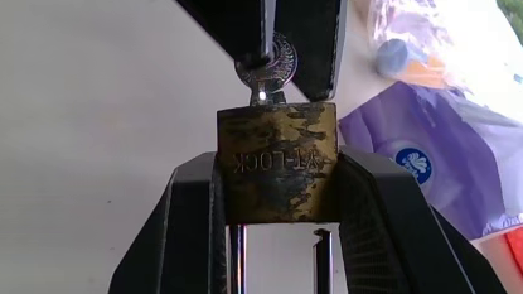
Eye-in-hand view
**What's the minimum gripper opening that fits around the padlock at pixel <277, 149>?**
2.2 cm

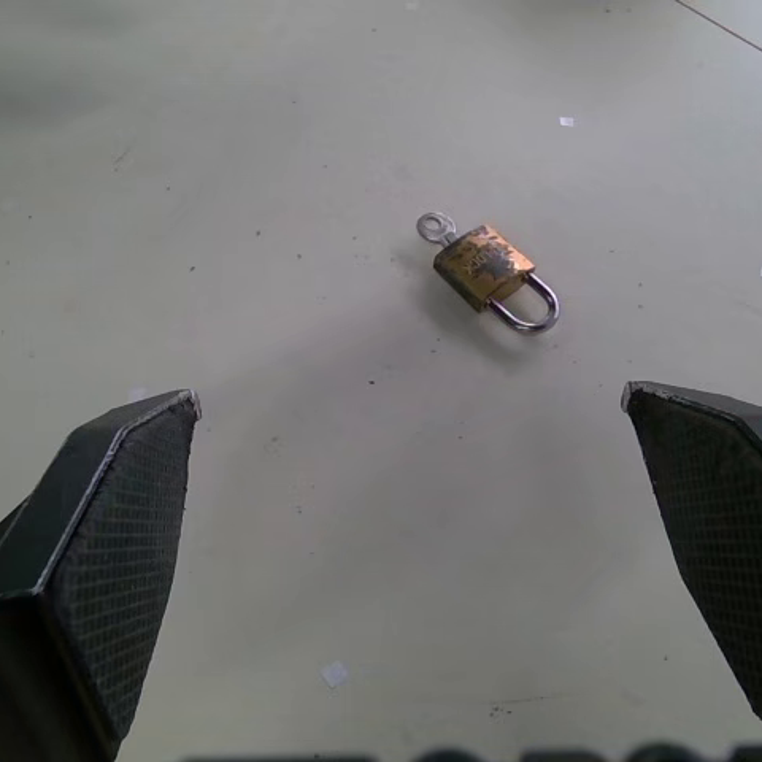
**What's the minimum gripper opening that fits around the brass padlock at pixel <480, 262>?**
2.2 cm

